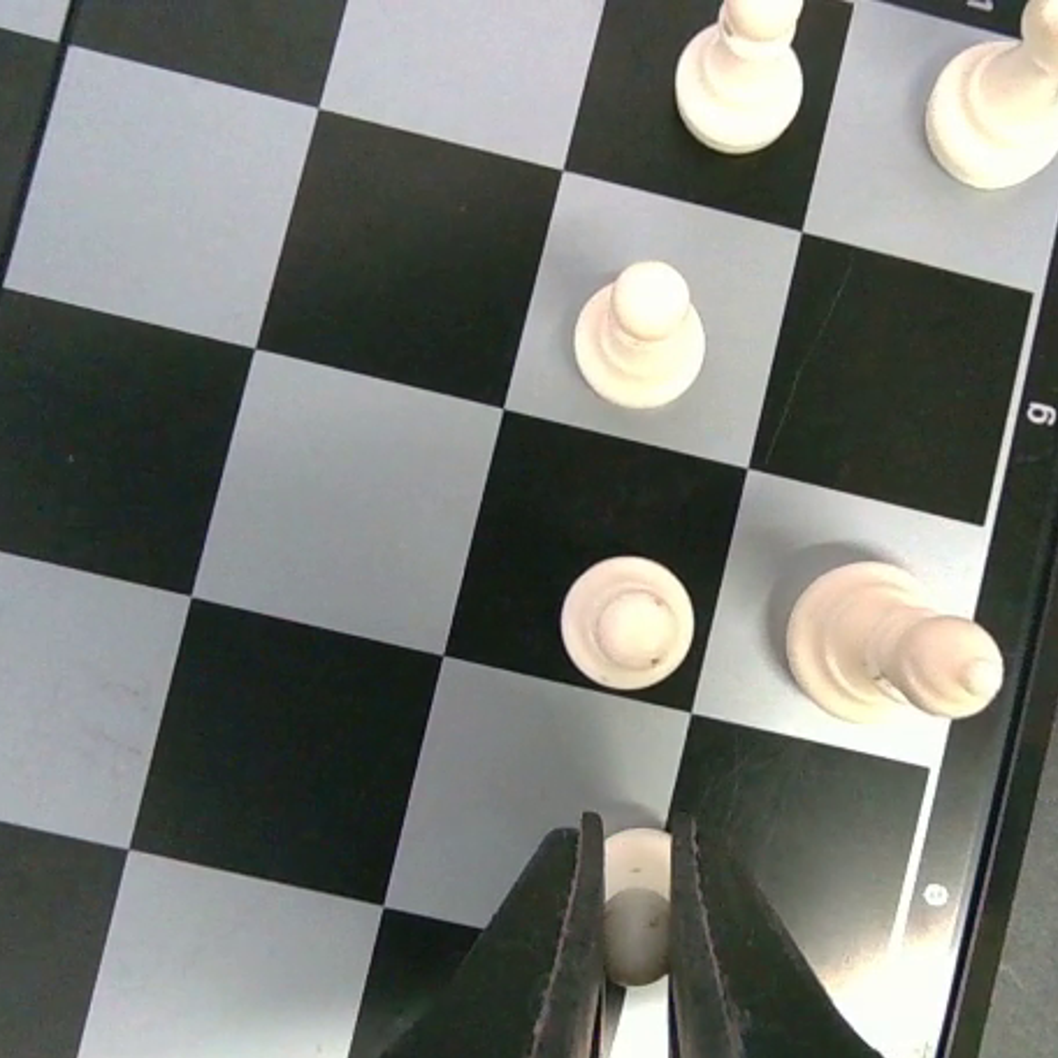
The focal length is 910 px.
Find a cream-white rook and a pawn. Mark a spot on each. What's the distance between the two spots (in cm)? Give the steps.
Cream-white rook: pixel (998, 98), depth ≈ 10.8 cm
Pawn: pixel (736, 82), depth ≈ 10.8 cm
Offset across the image ≈ 3.1 cm
Depth offset = 10.8 - 10.8 = 0.0 cm
Straight-line distance = √(offset across the image² + depth offset²) = √(3.1² + 0.0²) = 3.1 cm
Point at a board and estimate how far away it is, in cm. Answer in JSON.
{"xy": [263, 469], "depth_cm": 11.2}
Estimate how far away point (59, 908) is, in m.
0.11
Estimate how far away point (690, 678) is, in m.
0.11
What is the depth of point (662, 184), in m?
0.12
